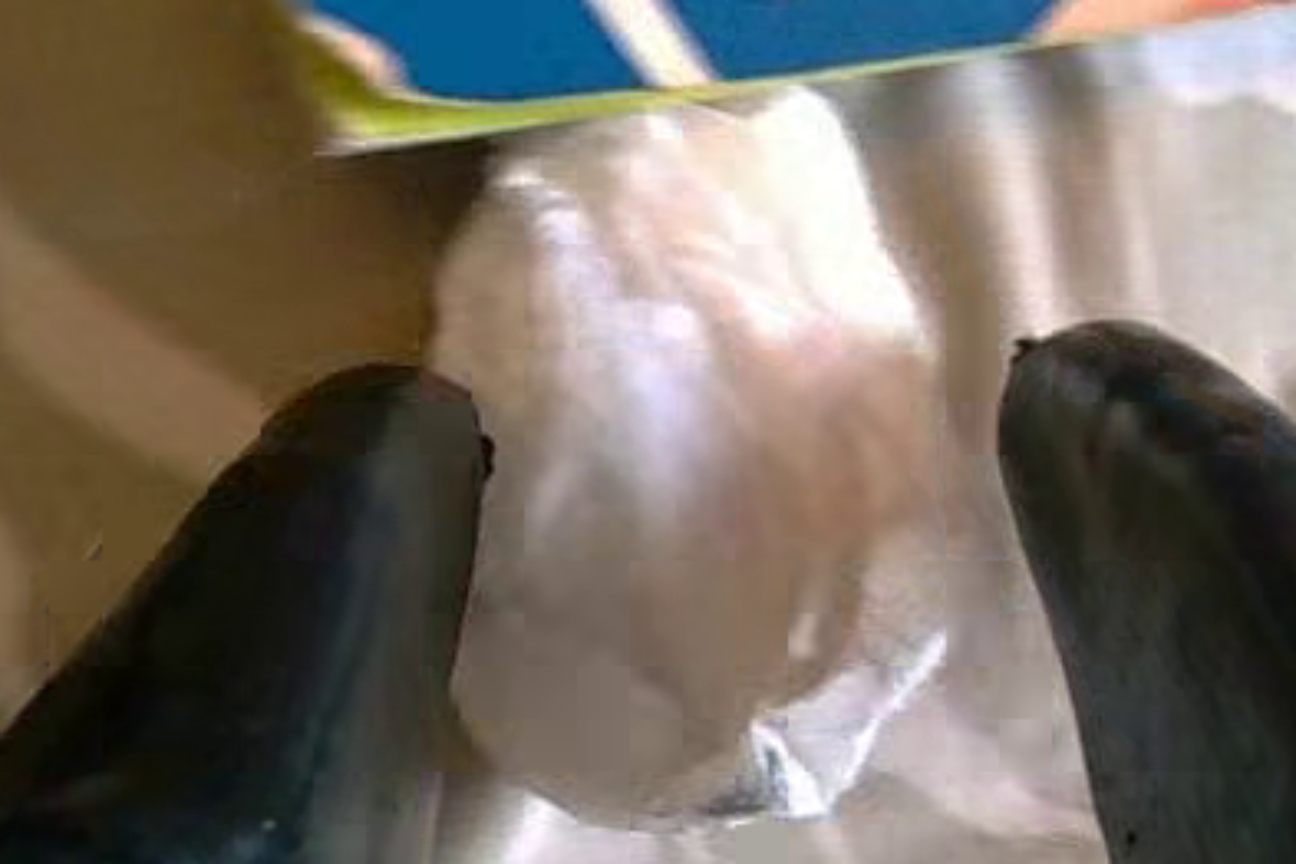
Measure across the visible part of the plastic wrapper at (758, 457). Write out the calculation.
Physical size ≈ 3.6 cm
Endpoints: (492, 478), (939, 444)
Size in pixels = √((939 - 492)² + (478 - 444)²) = 448 px
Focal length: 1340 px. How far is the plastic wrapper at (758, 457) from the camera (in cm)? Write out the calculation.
Distance = focal length × physical size / size in pixels = 1340 × 3.6 / 448 = 10.8 cm
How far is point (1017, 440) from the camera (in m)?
0.103
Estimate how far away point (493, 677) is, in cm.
10.7
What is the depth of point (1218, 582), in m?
0.069
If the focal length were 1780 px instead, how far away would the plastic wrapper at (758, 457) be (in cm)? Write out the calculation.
Distance = focal length × physical size / size in pixels = 1780 × 3.6 / 448 = 14.3 cm
